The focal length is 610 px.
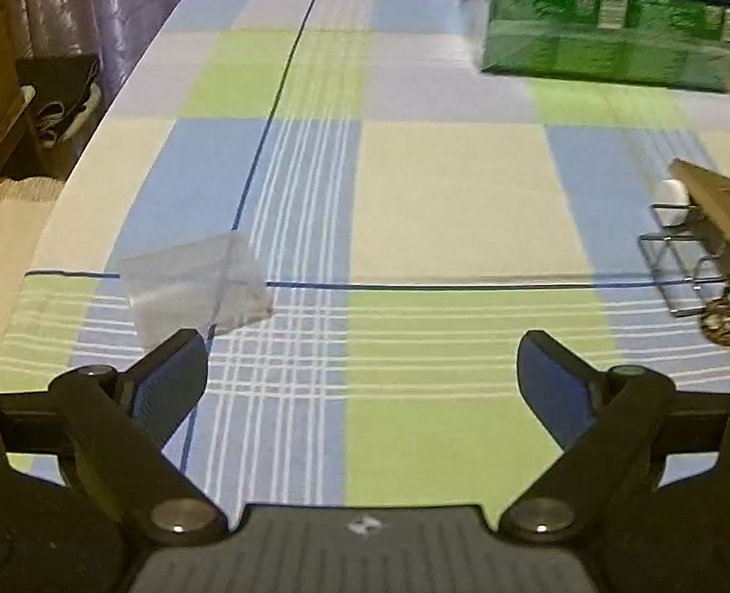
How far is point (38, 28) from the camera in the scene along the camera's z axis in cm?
142.2

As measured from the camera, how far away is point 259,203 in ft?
1.289

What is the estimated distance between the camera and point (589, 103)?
1.607ft

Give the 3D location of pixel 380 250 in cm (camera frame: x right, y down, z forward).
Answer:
(0.9, -2.7, 36.7)

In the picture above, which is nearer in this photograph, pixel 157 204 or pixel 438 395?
pixel 438 395

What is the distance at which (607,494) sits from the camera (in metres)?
0.069

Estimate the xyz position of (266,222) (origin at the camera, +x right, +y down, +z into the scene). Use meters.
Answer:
(-0.062, -0.046, 0.381)

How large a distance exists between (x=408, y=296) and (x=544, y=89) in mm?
279

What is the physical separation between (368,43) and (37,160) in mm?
945

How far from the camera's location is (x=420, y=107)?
0.480 meters

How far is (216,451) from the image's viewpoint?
27.3 centimetres

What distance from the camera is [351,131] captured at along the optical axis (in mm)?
452

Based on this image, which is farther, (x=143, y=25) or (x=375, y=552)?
(x=143, y=25)

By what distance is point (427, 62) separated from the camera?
0.532 metres

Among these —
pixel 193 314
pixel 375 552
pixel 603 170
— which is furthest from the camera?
pixel 603 170

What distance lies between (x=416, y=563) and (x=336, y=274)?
0.978 feet

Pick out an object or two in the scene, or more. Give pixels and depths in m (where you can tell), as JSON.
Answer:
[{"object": "checked tablecloth", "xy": [446, 168], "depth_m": 0.424}, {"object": "crumpled clear bag", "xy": [198, 286]}, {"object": "small wire rack", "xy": [679, 256]}]

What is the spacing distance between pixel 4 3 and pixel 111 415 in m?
1.776
